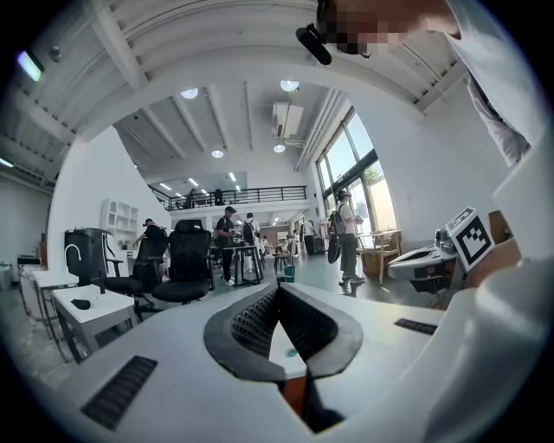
Which lies at a shorter distance from the camera: the spot at pixel <156, 238> or the spot at pixel <185, 135>?
A) the spot at pixel <185, 135> B) the spot at pixel <156, 238>
=> B)
The spot at pixel <381, 209> closer than 2 metres to the lens?
A) Yes B) No
=> B)
Check which of the spot at pixel <385, 281> and the spot at pixel <373, 135> is farther from the camera.
A) the spot at pixel <373, 135> B) the spot at pixel <385, 281>
=> A)
Which object has the greater depth, the spot at pixel <167, 285> or the spot at pixel <393, 166>?
A) the spot at pixel <393, 166> B) the spot at pixel <167, 285>
=> A)
Based on this photo, what's the distance between the spot at pixel <381, 209> and the spot at pixel <373, 135>?
A) 2.80 metres B) 1.91 metres
=> B)
What's the spatial distance between the spot at pixel <156, 238> and the spot at pixel <393, 166>?
A) 0.89 metres B) 4.37 metres C) 1.52 metres D) 2.58 metres
=> B)
